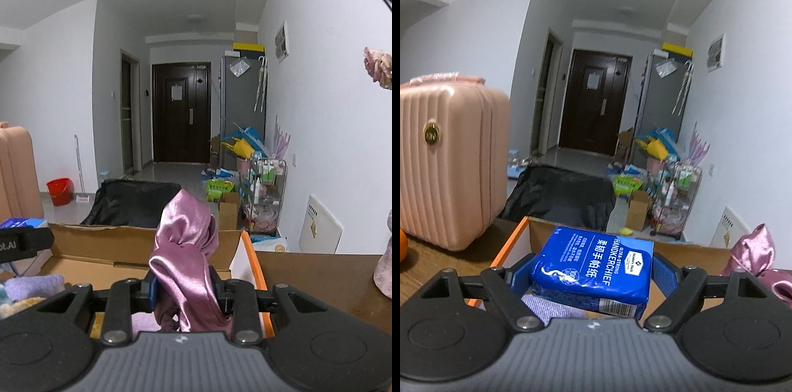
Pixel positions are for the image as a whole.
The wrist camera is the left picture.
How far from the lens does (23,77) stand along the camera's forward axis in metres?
2.108

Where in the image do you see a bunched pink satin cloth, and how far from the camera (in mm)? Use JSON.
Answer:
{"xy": [186, 241], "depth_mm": 142}

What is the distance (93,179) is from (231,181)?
1674 millimetres

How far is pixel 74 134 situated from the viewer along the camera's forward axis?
93.68 inches

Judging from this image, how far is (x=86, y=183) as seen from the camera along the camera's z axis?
8.509ft

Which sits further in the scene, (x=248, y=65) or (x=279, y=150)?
(x=248, y=65)

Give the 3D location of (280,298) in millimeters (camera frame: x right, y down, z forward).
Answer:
(34, 39, 78)

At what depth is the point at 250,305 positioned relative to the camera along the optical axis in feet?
0.241

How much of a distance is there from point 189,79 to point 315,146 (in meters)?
3.681

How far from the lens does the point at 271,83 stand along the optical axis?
2169mm

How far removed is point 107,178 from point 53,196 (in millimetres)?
772

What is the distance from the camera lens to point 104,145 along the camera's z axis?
106.32 inches

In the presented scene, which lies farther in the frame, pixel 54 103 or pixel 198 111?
pixel 198 111

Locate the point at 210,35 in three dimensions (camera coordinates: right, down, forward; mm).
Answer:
(327, -3092, 3482)

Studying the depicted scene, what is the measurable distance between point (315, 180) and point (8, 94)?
384.0 cm

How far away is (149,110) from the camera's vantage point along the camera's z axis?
429.1cm

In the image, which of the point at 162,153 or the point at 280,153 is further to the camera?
the point at 162,153

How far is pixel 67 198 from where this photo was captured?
2572 millimetres
